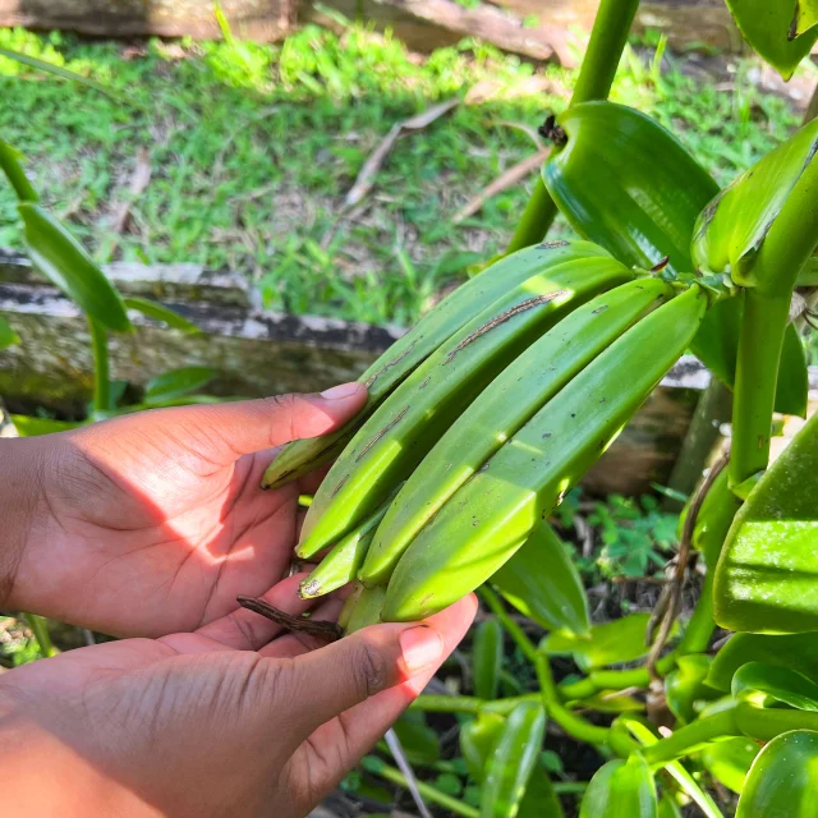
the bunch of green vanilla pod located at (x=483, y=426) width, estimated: 6.5 centimeters
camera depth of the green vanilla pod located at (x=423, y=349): 35.3 centimeters
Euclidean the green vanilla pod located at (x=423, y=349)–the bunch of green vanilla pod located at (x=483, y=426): 4.4 centimeters
